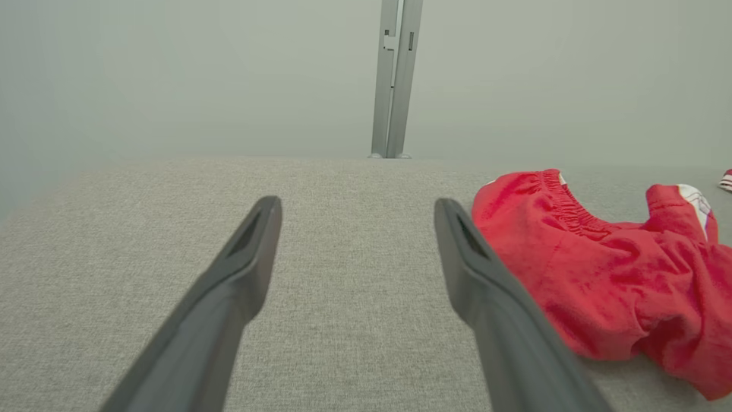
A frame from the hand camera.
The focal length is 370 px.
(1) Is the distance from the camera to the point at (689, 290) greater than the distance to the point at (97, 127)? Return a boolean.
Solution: false
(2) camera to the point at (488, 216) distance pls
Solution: 0.322 metres
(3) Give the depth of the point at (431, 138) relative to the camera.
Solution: 0.852 metres
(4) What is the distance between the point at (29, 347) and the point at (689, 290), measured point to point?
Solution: 0.412 metres
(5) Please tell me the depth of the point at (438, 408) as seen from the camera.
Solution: 0.220 metres
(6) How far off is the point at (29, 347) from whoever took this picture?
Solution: 0.228 metres
